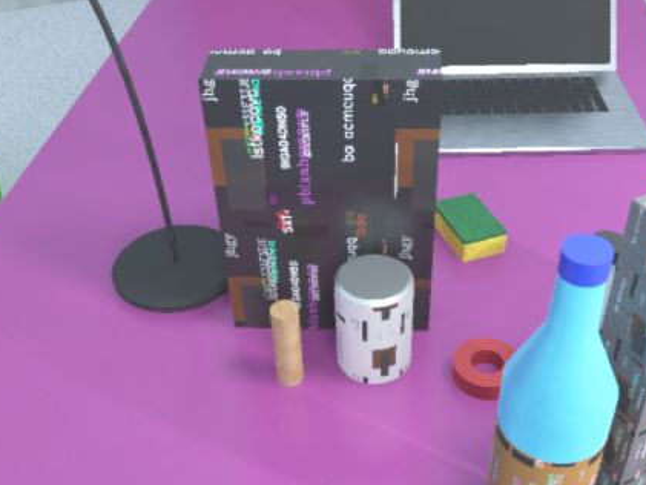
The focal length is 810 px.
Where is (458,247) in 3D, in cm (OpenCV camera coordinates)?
(15.6, 0.6, 93.8)

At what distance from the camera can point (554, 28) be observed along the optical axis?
1282 millimetres

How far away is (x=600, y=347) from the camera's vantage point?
1.672ft

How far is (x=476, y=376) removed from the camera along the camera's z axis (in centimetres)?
77.2

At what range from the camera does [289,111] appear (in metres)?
0.70

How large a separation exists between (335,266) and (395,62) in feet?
0.69

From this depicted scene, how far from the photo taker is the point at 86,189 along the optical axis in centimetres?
109.0

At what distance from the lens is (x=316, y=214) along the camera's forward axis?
76.8 cm

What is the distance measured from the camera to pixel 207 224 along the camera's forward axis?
1017mm

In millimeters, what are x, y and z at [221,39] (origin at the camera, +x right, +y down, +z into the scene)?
(-179, -360, 1456)

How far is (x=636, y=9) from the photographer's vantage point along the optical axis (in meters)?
1.50

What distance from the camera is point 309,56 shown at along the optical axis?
71.9cm

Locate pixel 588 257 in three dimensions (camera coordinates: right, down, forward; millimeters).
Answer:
(153, 8, 466)
